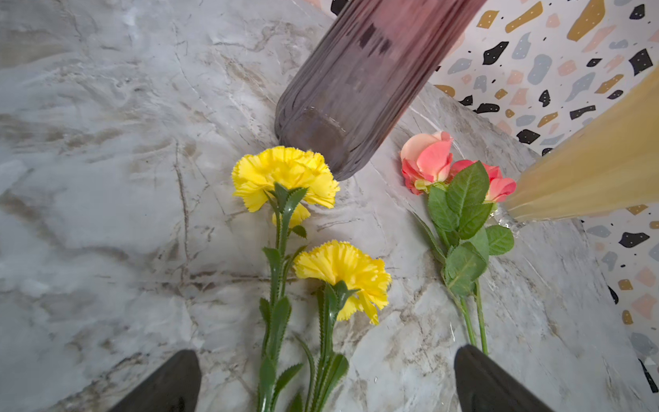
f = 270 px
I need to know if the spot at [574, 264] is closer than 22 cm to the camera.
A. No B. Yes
A
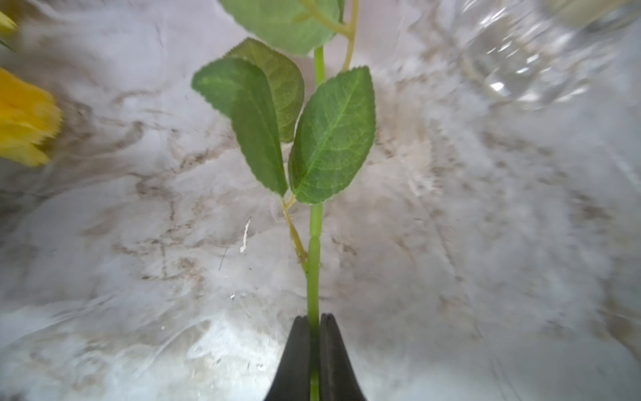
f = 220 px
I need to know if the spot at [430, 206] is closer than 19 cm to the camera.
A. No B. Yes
B
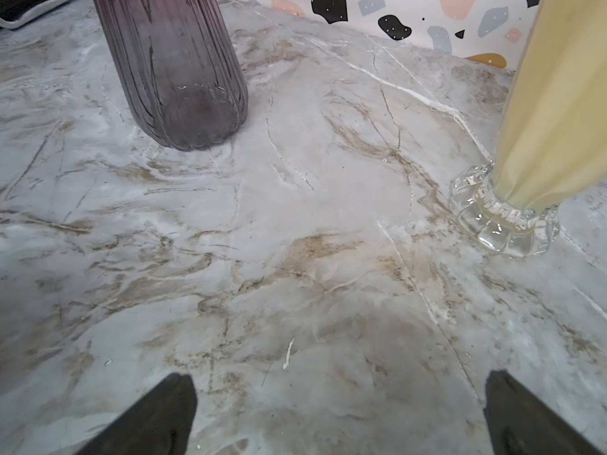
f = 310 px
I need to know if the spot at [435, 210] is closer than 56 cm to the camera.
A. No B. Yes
B
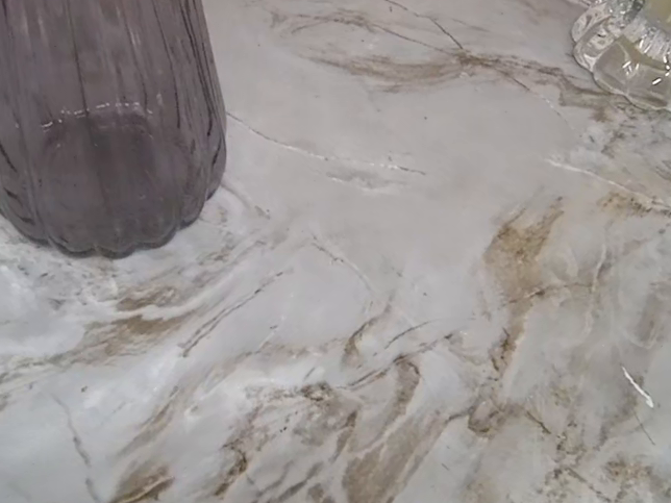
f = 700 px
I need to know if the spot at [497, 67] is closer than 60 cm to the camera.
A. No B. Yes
B
